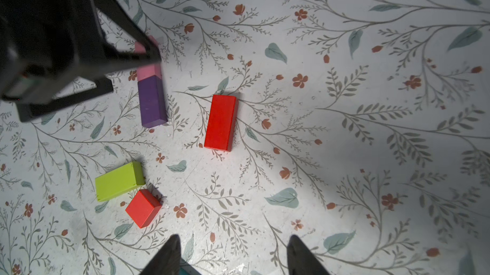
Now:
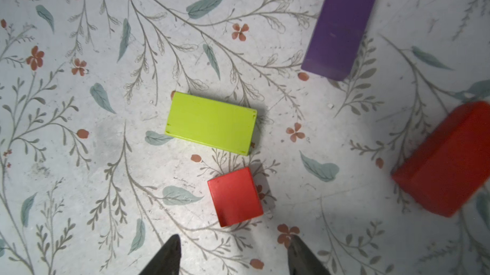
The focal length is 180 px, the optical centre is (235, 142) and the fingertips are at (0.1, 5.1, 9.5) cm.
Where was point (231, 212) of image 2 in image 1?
[144, 218]
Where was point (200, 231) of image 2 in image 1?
[140, 241]
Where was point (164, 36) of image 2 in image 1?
[85, 155]
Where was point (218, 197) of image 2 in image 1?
[134, 215]
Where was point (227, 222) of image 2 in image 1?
[145, 225]
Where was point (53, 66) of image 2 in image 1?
[38, 207]
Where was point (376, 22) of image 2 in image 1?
[169, 88]
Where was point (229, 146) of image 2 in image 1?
[127, 186]
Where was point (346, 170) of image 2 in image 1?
[189, 159]
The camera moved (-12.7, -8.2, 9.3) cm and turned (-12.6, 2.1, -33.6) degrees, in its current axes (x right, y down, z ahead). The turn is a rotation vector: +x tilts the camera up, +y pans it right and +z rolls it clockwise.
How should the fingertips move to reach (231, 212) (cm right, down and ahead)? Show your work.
Same point in image 1: (144, 218)
Lens distortion: small
With the camera's turn undone = (144, 218) rotated by (12.6, -2.1, 33.6) degrees = (123, 115)
Parallax in x = 123 - 231 = -108 px
Pixels from centre = 123 - 235 = -112 px
Depth = (focal length * move right - pixels from centre * move ahead) / parallax = (180 * (-12.7) - (-112) * 9.3) / (-108) = (-2286 - (-1041.6)) / (-108) = -1244.4 / (-108) = 11.5 cm
Right of the camera ≈ -0.3 cm
Down from the camera ≈ 4.2 cm
Offset = (right, down, depth) - fingertips = (-0.3, 4.2, 11.5) - (0.1, 5.1, 9.5) = (-0.4, -0.9, 2.0) cm
Between the fingers? no
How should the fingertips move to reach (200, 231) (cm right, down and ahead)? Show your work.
Same point in image 1: (140, 241)
Lens distortion: small
With the camera's turn undone = (140, 241) rotated by (12.6, -2.1, 33.6) degrees = (110, 132)
Parallax in y = 132 - 231 = -99 px
Pixels from centre = 132 - 142 = -10 px
Depth = (focal length * move down - pixels from centre * move ahead) / parallax = (180 * (-8.2) - (-10) * 9.3) / (-99) = (-1476 - (-93)) / (-99) = -1383 / (-99) = 14.0 cm
Right of the camera ≈ -2.8 cm
Down from the camera ≈ 6.5 cm
Offset = (right, down, depth) - fingertips = (-2.8, 6.5, 14.0) - (0.1, 5.1, 9.5) = (-2.9, 1.4, 4.5) cm
Between the fingers? no
